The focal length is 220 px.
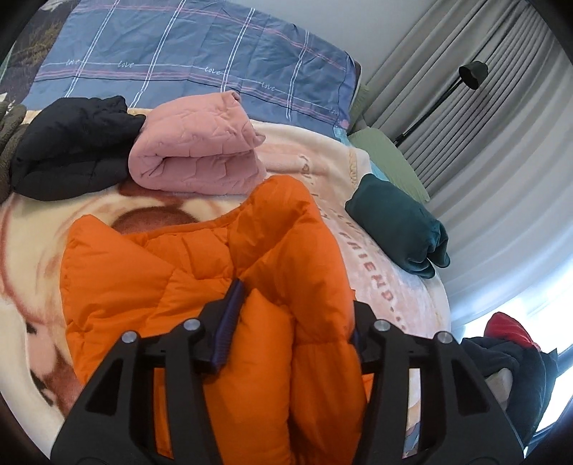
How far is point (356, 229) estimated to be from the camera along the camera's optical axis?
52.0 centimetres

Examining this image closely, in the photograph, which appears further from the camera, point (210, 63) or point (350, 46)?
point (350, 46)

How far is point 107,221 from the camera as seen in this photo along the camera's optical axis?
0.732 ft

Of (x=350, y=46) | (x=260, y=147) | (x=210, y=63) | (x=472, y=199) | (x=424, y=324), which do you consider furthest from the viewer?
(x=350, y=46)

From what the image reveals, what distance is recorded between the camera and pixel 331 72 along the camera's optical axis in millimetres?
910

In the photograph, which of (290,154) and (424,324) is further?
(290,154)

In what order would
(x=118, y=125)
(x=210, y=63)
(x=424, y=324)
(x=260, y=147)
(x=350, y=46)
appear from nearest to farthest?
(x=118, y=125) → (x=424, y=324) → (x=260, y=147) → (x=210, y=63) → (x=350, y=46)

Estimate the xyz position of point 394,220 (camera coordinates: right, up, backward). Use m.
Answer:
(0.243, 0.019, -0.458)

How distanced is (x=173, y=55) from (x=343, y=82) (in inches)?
33.16

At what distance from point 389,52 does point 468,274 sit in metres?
1.490

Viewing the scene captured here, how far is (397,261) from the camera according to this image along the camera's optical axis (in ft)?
1.496

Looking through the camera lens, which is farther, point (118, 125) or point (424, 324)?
point (424, 324)

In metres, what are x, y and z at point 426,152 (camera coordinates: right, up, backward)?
(0.751, 0.413, -0.970)

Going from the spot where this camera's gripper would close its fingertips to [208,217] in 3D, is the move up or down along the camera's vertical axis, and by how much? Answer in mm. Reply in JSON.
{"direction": "up", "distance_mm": 51}

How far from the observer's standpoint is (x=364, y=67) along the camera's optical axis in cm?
113.3

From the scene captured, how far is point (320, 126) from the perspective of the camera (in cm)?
97.5

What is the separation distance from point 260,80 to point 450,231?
1.168 m

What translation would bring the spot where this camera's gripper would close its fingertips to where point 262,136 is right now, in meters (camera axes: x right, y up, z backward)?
(-0.039, 0.181, -0.195)

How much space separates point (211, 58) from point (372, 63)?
3.604 ft

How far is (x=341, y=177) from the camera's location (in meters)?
0.711

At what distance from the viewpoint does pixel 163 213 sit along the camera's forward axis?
275 mm

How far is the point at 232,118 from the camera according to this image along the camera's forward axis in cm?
30.3

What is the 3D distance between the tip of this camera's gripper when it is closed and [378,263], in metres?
0.355

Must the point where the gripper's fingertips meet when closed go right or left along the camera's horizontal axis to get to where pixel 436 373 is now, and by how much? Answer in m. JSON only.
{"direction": "right", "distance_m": 0.050}

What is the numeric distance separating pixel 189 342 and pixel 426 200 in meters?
1.077

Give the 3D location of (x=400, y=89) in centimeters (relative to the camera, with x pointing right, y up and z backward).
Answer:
(72.6, 89.7, -107.4)

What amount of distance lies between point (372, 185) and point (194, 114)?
1.476 feet
